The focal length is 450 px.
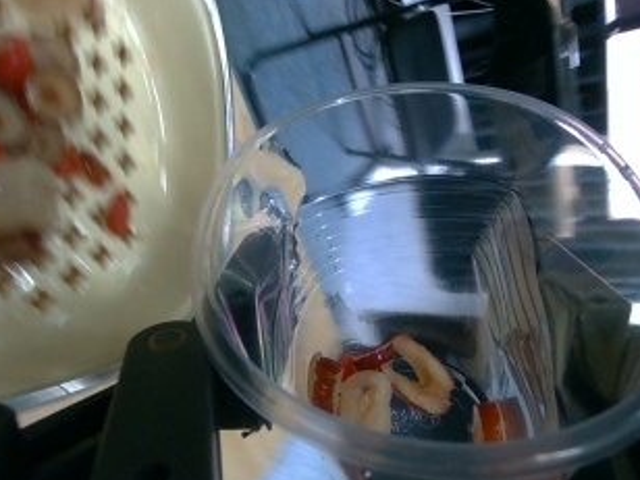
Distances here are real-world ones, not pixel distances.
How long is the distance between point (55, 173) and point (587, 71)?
5.338ft

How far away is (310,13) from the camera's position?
148.9 centimetres

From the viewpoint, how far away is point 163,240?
0.165m

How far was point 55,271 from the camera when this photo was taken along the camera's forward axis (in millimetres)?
139

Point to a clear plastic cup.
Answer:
[443, 294]

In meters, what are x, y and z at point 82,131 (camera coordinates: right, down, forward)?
(-0.075, -0.034, 0.146)

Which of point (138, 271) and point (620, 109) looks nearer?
point (138, 271)

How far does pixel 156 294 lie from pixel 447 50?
1425 mm

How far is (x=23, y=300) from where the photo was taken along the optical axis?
0.131 meters

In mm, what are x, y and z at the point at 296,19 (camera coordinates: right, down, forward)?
(-73, -690, 1417)

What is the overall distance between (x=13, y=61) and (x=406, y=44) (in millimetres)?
1071

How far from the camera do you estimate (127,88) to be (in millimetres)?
160

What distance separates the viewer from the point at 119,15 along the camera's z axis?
155 millimetres

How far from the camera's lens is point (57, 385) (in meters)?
0.129

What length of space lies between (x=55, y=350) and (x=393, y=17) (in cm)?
111.0

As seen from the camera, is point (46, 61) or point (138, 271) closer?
point (46, 61)

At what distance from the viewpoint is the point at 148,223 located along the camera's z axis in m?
0.165

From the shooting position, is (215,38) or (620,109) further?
(620,109)
